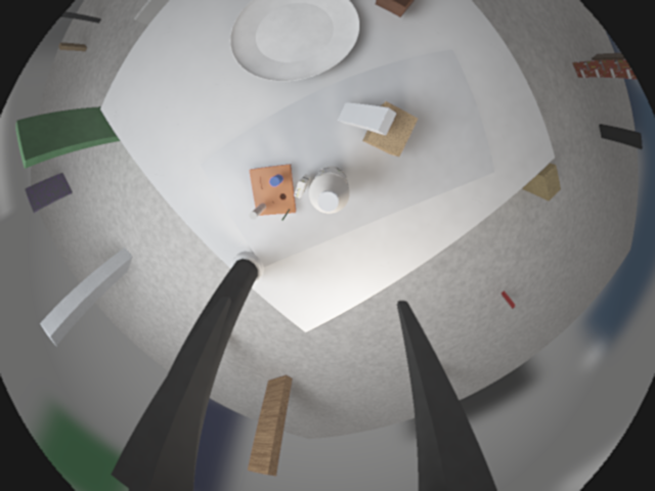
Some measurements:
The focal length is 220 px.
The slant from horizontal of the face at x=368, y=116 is 60°.
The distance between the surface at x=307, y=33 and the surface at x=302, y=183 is 13.4 inches.
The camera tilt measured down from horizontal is 63°.
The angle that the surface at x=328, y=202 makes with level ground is 0°.
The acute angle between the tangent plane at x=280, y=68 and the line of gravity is 71°.
